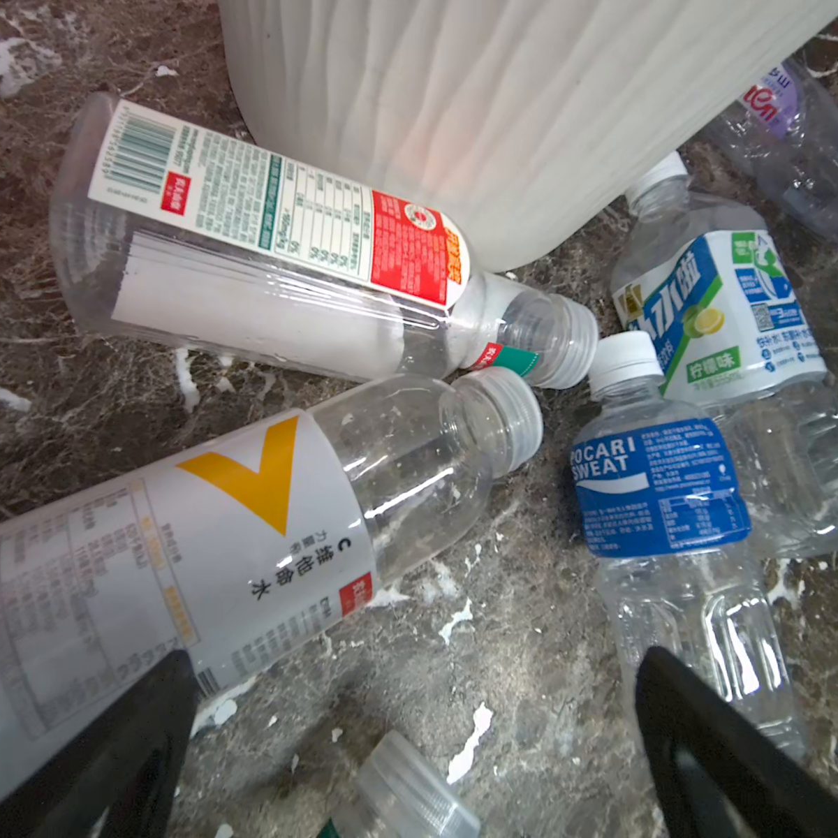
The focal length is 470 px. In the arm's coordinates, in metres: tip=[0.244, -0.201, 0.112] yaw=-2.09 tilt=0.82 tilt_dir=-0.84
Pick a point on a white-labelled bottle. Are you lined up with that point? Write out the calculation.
White-labelled bottle: pixel (223, 551)
Spot straight below the gripper: (326, 621)
Offset right in the picture ≈ -0.038 m
Offset up in the picture ≈ 0.023 m
Picture right, in the arm's axes = (cos(yaw), sin(yaw)) = (cos(-2.09), sin(-2.09)) = (-0.496, -0.868)
Picture up, in the arm's axes = (-sin(yaw), cos(yaw)) = (0.868, -0.496)
Move = offset right × picture right + offset up × picture up = -0.038 × (-0.496, -0.868) + 0.023 × (0.868, -0.496) = (0.039, 0.022) m
Goal = tip + move = (0.244, -0.201) + (0.039, 0.022) = (0.283, -0.179) m
Distance to move = √(0.039² + 0.022²) = 0.045 m
Lined up (within 0.02 m)? 0.045 ≥ 0.02, so no
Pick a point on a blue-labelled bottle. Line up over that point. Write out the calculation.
Blue-labelled bottle: pixel (651, 464)
Spot straight below the gripper: (326, 621)
Offset right in the picture ≈ 0.114 m
Offset up in the picture ≈ 0.054 m
Picture right, in the arm's axes = (cos(yaw), sin(yaw)) = (cos(-2.09), sin(-2.09)) = (-0.496, -0.868)
Picture up, in the arm's axes = (-sin(yaw), cos(yaw)) = (0.868, -0.496)
Move = offset right × picture right + offset up × picture up = 0.114 × (-0.496, -0.868) + 0.054 × (0.868, -0.496) = (-0.010, -0.126) m
Goal = tip + move = (0.244, -0.201) + (-0.010, -0.126) = (0.234, -0.327) m
Distance to move = √((-0.010)² + (-0.126)²) = 0.126 m
Lined up before moving (within 0.02 m)? 0.126 ≥ 0.02, so no
